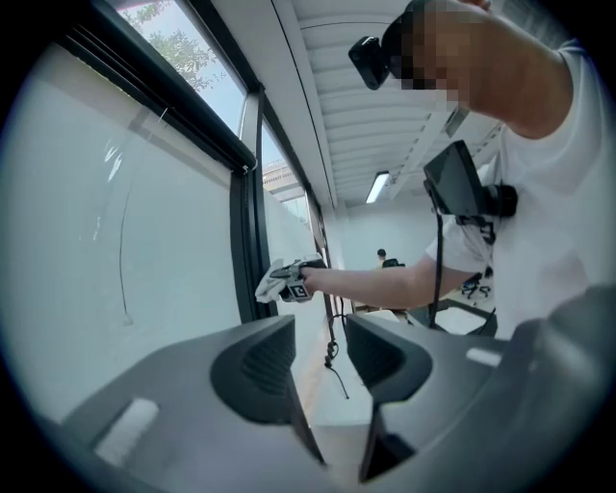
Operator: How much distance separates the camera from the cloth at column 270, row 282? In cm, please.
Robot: 40.0 cm
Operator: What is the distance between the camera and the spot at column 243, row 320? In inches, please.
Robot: 14.3 in
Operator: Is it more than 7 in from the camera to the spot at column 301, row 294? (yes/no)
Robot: yes
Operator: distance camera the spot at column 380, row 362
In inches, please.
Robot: 2.6 in
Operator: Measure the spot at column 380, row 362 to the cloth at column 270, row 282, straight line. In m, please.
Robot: 0.371 m
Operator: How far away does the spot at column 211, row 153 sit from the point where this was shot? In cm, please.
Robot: 33.5 cm
